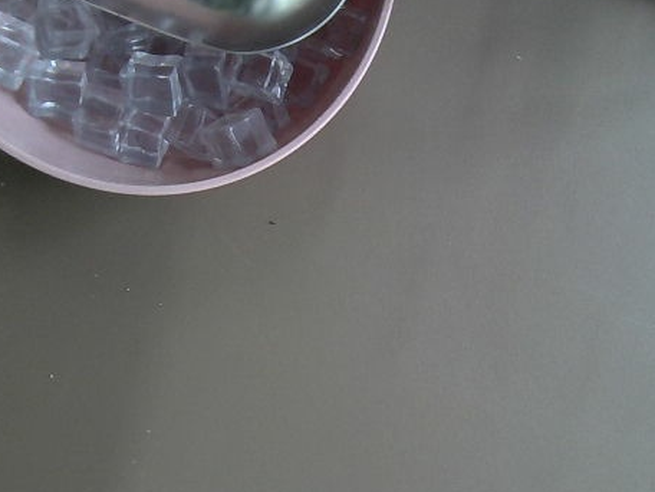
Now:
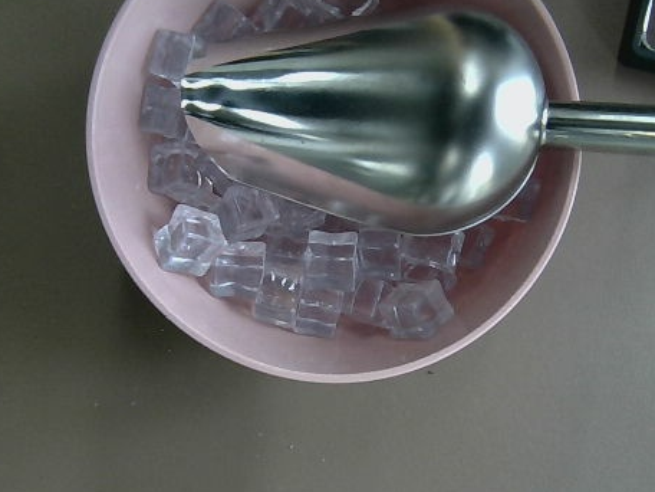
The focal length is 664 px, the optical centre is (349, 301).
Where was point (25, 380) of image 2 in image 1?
out of view
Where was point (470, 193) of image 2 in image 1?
[282, 3]
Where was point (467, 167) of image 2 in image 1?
out of view
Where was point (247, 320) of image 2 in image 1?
[70, 144]
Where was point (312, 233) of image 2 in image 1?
[136, 54]
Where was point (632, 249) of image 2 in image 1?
[480, 112]
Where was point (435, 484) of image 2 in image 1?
[273, 333]
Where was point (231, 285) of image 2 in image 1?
[53, 107]
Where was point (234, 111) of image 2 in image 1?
out of view
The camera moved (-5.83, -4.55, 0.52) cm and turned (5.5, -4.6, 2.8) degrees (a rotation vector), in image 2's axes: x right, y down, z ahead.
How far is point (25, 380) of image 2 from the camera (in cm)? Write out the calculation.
Same point in image 1: out of view, so can't triangulate
Estimated depth ~ 36.1 cm
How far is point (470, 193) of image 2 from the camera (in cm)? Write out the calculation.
Same point in image 1: (282, 3)
Lens distortion: small
Corrected for the turn = (282, 3) rotated by (-5.5, 4.6, -2.8) degrees = (325, 80)
Shift in x = 325 - 470 = -145 px
Pixels from centre = 325 - 349 = -24 px
Depth = (focal length * move right - pixels from centre * move ahead) / shift = (664 * (-5.83) - (-24) * 0.52) / (-145) = (-3871.12 - (-12.48)) / (-145) = -3858.64 / (-145) = 26.6 cm
